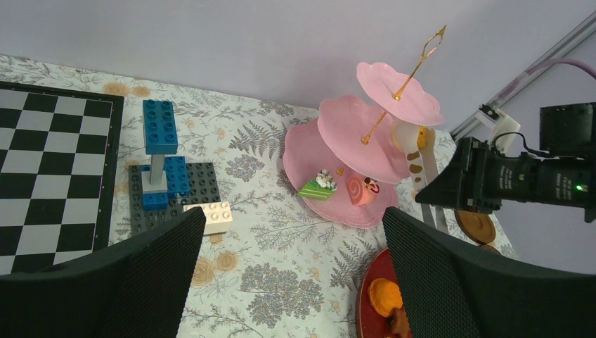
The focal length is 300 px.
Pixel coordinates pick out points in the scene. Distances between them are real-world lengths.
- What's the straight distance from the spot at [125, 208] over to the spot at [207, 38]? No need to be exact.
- roughly 31 centimetres
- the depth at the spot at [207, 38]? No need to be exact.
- It's 52 centimetres away.
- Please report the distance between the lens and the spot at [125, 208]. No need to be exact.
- 42 centimetres from the camera.
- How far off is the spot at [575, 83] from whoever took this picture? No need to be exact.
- That's 69 centimetres.
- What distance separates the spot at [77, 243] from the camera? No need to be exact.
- 37 centimetres.
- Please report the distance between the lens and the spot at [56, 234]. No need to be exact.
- Somewhere near 36 centimetres.
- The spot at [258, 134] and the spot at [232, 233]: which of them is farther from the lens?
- That's the spot at [258, 134].
